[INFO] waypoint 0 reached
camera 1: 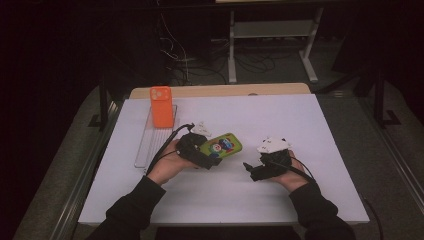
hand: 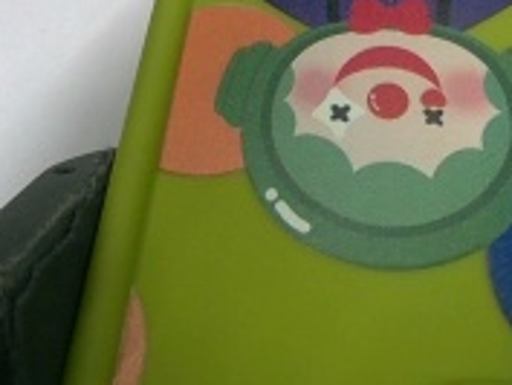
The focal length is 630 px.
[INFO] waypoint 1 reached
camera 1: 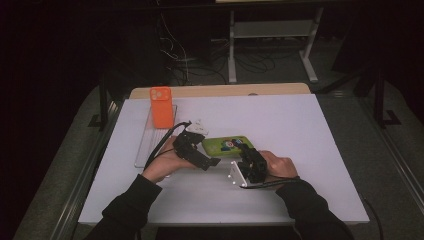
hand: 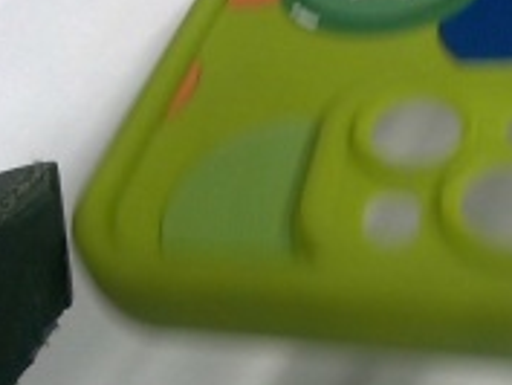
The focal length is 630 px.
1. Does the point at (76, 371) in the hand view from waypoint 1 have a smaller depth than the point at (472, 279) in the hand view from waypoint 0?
no
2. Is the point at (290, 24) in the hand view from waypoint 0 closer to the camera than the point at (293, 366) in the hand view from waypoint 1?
yes
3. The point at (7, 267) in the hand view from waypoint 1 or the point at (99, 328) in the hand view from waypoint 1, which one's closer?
the point at (7, 267) in the hand view from waypoint 1
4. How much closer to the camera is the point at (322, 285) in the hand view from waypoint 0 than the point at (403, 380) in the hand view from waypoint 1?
10.0 cm
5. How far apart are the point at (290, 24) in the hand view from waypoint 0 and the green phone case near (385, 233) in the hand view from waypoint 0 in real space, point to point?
3.4 cm
